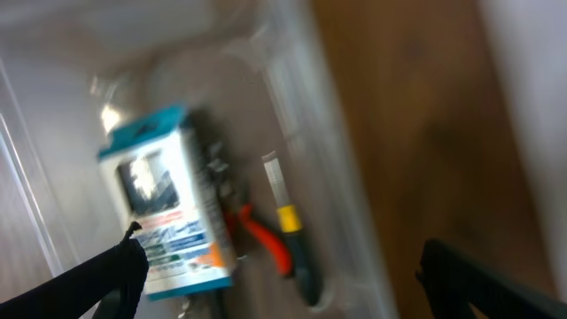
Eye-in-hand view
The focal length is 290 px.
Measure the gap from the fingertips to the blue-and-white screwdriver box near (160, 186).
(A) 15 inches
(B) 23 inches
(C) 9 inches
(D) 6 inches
(D) 6 inches
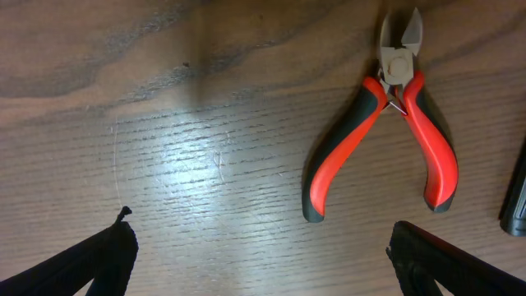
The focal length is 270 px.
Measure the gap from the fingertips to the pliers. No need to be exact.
3 inches
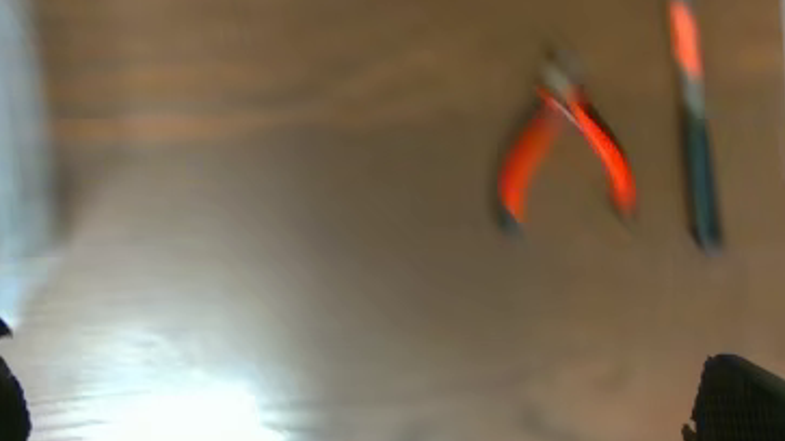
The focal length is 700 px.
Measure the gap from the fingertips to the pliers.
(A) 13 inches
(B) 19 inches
(A) 13 inches
